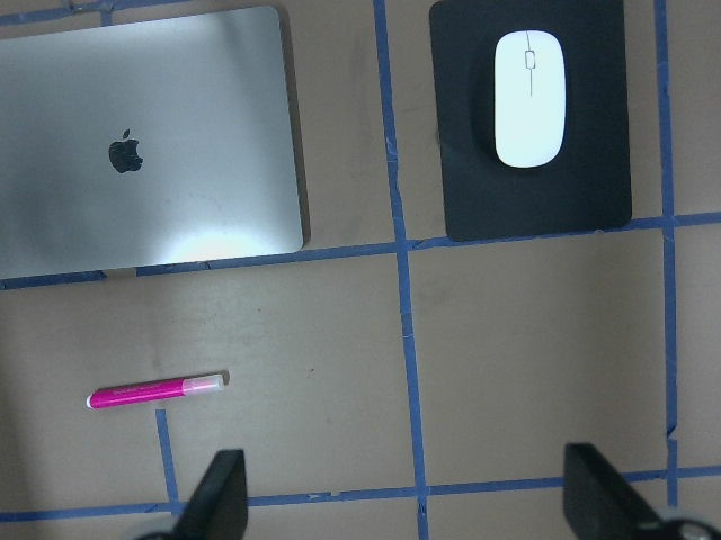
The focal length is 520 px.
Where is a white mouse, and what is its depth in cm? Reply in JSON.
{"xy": [530, 70], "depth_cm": 43.5}
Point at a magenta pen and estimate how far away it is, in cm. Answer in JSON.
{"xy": [141, 393], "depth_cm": 50.4}
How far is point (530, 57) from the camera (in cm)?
43.5
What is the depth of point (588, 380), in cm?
48.9
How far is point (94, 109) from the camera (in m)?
0.47
